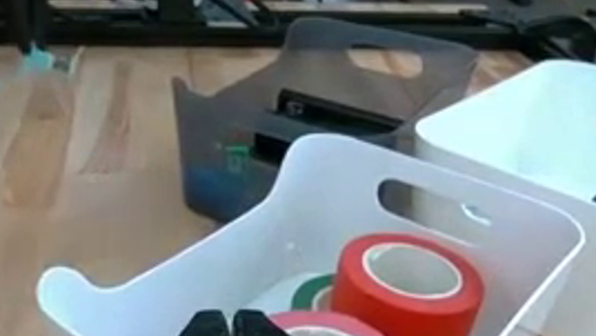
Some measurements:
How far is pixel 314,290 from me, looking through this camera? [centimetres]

35.3

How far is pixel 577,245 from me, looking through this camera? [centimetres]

31.0

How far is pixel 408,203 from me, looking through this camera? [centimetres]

37.8

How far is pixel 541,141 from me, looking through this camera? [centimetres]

51.1

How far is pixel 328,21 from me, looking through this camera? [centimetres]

75.3

